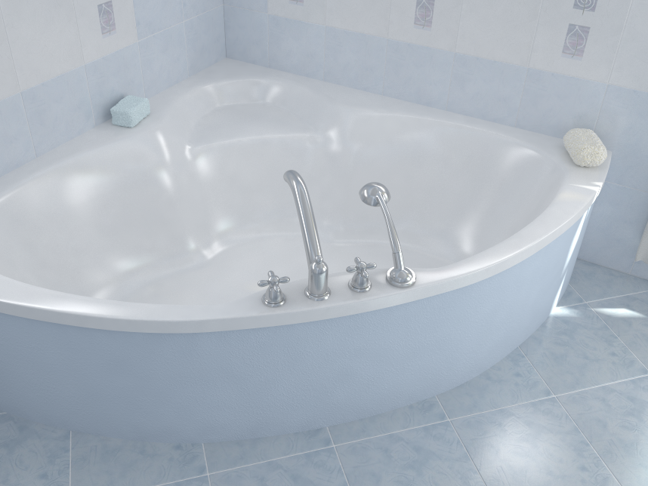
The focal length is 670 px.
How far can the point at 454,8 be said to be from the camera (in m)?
2.22

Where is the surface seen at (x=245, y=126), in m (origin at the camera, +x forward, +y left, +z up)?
(2.47, 0.29, 0.43)

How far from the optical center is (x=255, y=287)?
2.25 m

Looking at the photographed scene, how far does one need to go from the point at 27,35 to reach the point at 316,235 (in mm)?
1057

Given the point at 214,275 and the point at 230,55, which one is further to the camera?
the point at 230,55

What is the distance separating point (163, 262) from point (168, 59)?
77 cm

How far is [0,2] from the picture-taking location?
5.84ft

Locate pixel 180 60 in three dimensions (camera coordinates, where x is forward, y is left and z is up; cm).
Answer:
(252, 55, 69)

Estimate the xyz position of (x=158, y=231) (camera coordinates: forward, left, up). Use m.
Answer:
(2.27, 0.56, 0.04)

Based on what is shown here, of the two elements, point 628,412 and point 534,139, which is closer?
point 628,412

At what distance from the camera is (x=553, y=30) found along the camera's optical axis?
211 centimetres

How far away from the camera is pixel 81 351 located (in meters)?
1.59

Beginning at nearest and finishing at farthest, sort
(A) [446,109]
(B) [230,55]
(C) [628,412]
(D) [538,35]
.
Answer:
1. (C) [628,412]
2. (D) [538,35]
3. (A) [446,109]
4. (B) [230,55]

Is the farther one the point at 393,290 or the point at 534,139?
the point at 534,139

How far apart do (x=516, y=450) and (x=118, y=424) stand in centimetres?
105

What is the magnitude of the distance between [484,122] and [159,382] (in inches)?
56.3

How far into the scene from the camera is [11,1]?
181 cm

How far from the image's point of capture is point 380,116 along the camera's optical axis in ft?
7.91

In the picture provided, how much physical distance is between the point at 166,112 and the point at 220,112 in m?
0.26

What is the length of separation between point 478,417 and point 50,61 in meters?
1.62

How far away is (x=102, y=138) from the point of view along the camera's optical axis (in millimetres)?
2175

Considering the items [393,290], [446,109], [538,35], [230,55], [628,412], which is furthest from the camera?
[230,55]

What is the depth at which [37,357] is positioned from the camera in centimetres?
164
